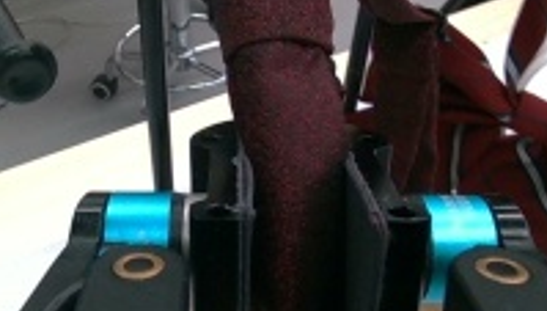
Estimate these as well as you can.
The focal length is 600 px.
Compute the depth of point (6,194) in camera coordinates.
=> 368 mm
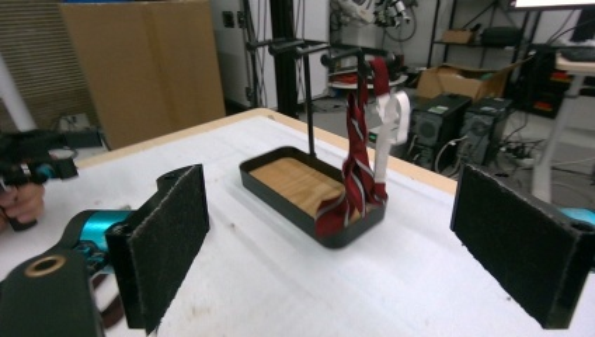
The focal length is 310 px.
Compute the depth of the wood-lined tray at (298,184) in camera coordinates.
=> 426 mm
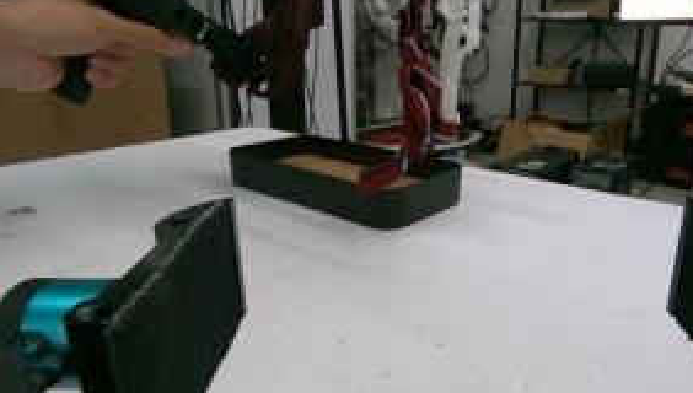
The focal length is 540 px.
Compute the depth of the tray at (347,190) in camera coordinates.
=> 389 mm
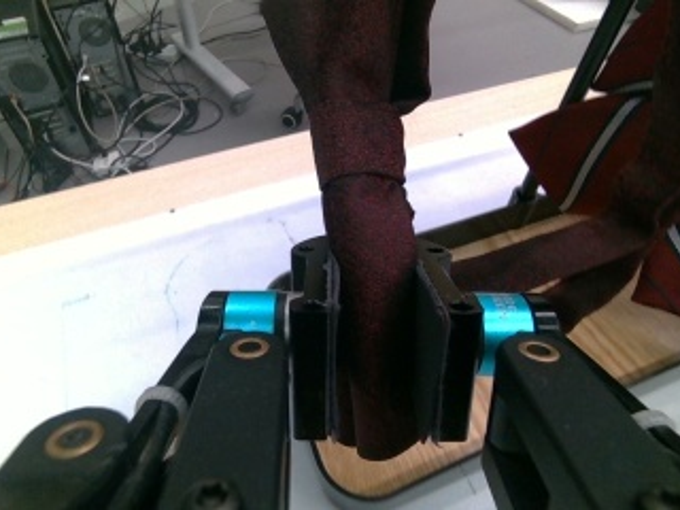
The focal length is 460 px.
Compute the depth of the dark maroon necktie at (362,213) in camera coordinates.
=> 77 mm
